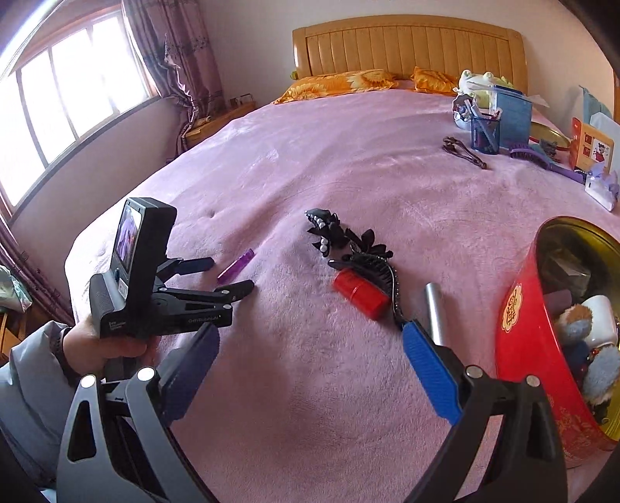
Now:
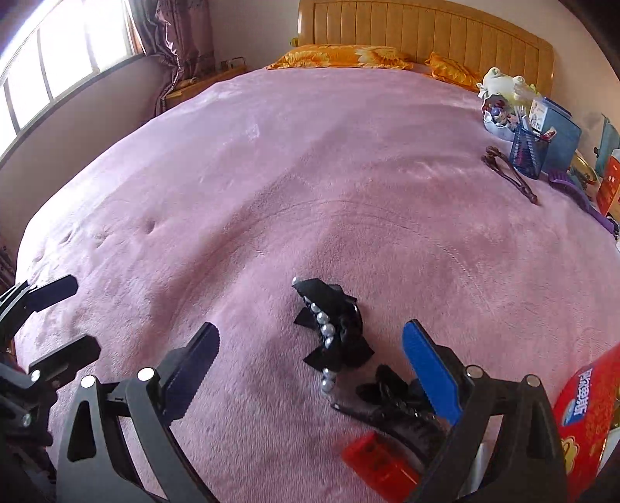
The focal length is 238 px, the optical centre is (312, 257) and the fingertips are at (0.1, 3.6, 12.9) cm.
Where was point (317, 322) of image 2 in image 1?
[316, 223]
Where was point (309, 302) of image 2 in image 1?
[312, 216]
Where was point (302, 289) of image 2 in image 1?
[308, 212]
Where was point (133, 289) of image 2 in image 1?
[207, 242]
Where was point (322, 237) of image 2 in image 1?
[321, 200]
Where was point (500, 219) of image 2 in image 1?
[444, 180]
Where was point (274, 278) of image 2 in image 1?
[296, 220]
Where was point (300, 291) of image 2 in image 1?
[308, 214]
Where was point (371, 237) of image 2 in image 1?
[348, 196]
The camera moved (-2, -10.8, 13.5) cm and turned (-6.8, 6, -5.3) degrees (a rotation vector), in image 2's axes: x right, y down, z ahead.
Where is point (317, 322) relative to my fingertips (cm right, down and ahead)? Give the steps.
Same point in image 1: (316, 223)
Lens distortion: small
Corrected for the turn = (316, 223) rotated by (6.8, -6, 5.3) degrees = (295, 193)
Disparity in y = 193 - 322 = -129 px
Pixels from centre = 193 - 257 = -64 px
Depth = (focal length × move down - pixels from centre × move ahead) / disparity = (238 × (-10.8) - (-64) × 13.5) / (-129) = (-2570.4 - (-864)) / (-129) = -1706.4 / (-129) = 13.2 cm
Right of the camera = (x - centre x) × depth / focal length = (317 - 312) × 13.2 / 238 = 0.3 cm
Down from the camera = (y - centre y) × depth / focal length = (322 - 257) × 13.2 / 238 = 3.6 cm
Offset = (right, down, depth) - fingertips = (0.3, 3.6, 13.2) - (0.1, 3.6, 12.9) = (0.2, 0.0, 0.3) cm
Is that point where the fingertips would close? yes
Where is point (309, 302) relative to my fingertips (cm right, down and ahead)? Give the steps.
Same point in image 1: (312, 216)
Lens distortion: small
Corrected for the turn = (312, 216) rotated by (6.8, -6, 5.3) degrees = (292, 185)
Disparity in y = 185 - 302 = -117 px
Pixels from centre = 185 - 257 = -72 px
Depth = (focal length × move down - pixels from centre × move ahead) / disparity = (238 × (-10.8) - (-72) × 13.5) / (-117) = (-2570.4 - (-972)) / (-117) = -1598.4 / (-117) = 13.7 cm
Right of the camera = (x - centre x) × depth / focal length = (309 - 312) × 13.7 / 238 = -0.2 cm
Down from the camera = (y - centre y) × depth / focal length = (302 - 257) × 13.7 / 238 = 2.6 cm
Offset = (right, down, depth) - fingertips = (-0.2, 2.6, 13.7) - (0.1, 3.6, 12.9) = (-0.3, -1.0, 0.8) cm
Is that point where the fingertips would close? maybe
